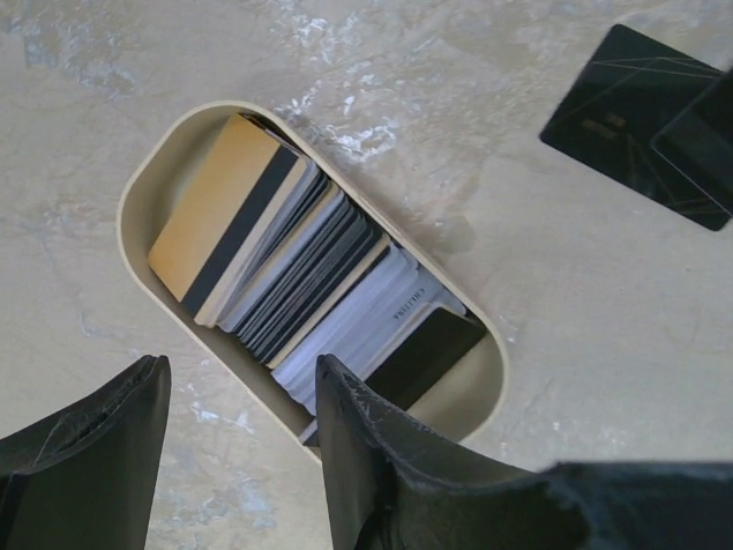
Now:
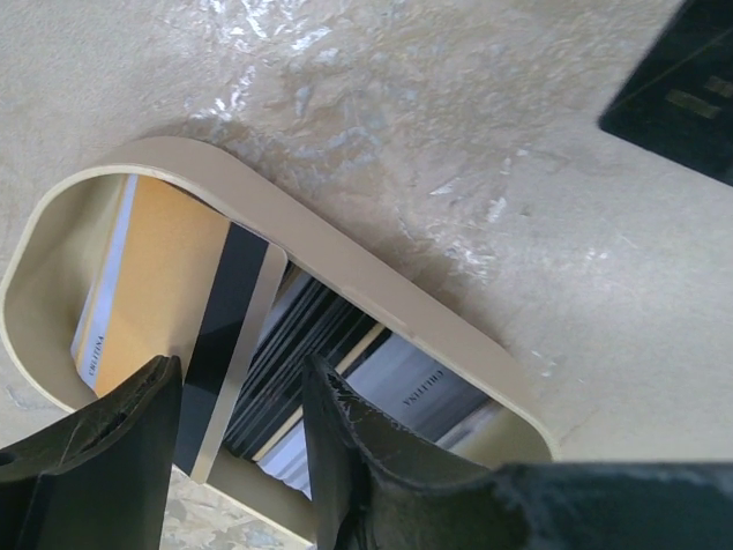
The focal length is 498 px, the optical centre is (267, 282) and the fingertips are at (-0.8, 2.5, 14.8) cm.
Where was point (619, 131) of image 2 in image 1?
[553, 143]
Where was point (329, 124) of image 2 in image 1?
[363, 122]
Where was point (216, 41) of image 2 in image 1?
[299, 63]
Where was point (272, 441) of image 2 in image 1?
[285, 352]
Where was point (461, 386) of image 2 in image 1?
[437, 301]
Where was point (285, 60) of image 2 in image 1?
[341, 79]
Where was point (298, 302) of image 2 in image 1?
[326, 223]
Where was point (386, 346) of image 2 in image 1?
[384, 262]
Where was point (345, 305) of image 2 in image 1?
[359, 226]
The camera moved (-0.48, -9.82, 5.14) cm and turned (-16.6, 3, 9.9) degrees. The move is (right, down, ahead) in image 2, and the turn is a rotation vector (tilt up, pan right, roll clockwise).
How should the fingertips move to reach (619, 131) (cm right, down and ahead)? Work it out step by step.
In image 1: (553, 143)
Lens distortion: small
With the camera's turn undone = (553, 143) rotated by (16.6, -3, -9.9) degrees = (515, -78)
Shift in y = -78 - 131 = -209 px
Pixels from centre = -78 - 282 = -360 px
Depth = (focal length × move down - pixels from centre × move ahead) / shift = (498 × (-9.82) - (-360) × 5.14) / (-209) = (-4890.36 - (-1850.4)) / (-209) = -3039.96 / (-209) = 14.5 cm
Right of the camera ≈ 10.4 cm
Down from the camera ≈ -4.5 cm
Offset = (right, down, depth) - fingertips = (10.4, -4.5, 14.5) - (-0.8, 2.5, 14.8) = (11.2, -7.0, -0.3) cm
Between the fingers? no
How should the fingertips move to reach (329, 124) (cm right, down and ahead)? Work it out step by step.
In image 1: (363, 122)
Lens distortion: small
With the camera's turn undone = (363, 122) rotated by (16.6, -3, -9.9) degrees = (302, -71)
Shift in y = -71 - 124 = -195 px
Pixels from centre = -71 - 282 = -353 px
Depth = (focal length × move down - pixels from centre × move ahead) / shift = (498 × (-9.82) - (-353) × 5.14) / (-195) = (-4890.36 - (-1814.42)) / (-195) = -3075.94 / (-195) = 15.8 cm
Right of the camera = (x - centre x) × depth / focal length = (329 - 267) × 15.8 / 498 = 2.0 cm
Down from the camera = (y - centre y) × depth / focal length = (124 - 282) × 15.8 / 498 = -5.0 cm
Offset = (right, down, depth) - fingertips = (2.0, -5.0, 15.8) - (-0.8, 2.5, 14.8) = (2.8, -7.5, 1.0) cm
Between the fingers? no
